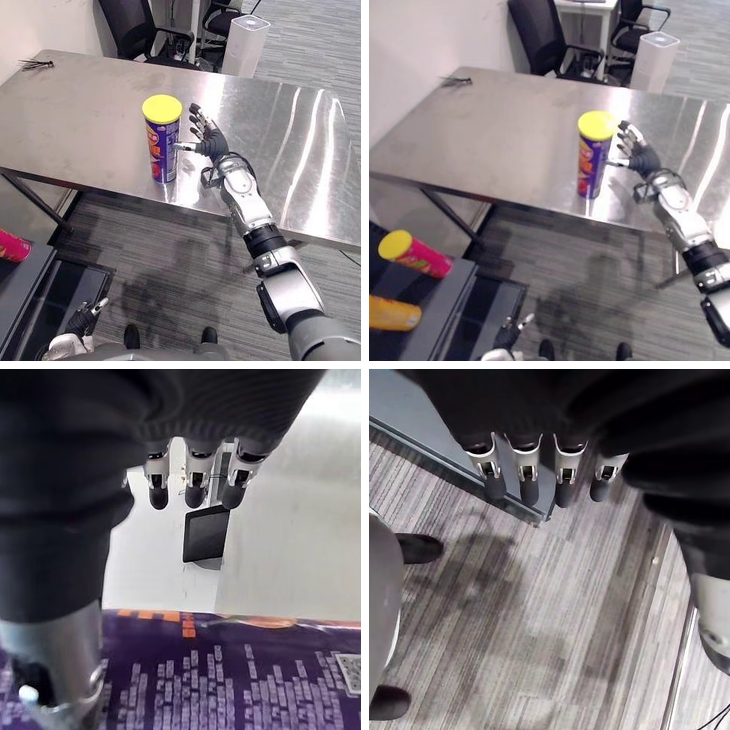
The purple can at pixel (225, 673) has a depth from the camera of eighty-six millimetres.
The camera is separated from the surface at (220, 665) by eighty-eight millimetres.
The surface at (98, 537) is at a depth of fifty-five millimetres.
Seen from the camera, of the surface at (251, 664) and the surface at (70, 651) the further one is the surface at (251, 664).
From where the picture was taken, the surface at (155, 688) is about eighty-one millimetres away.
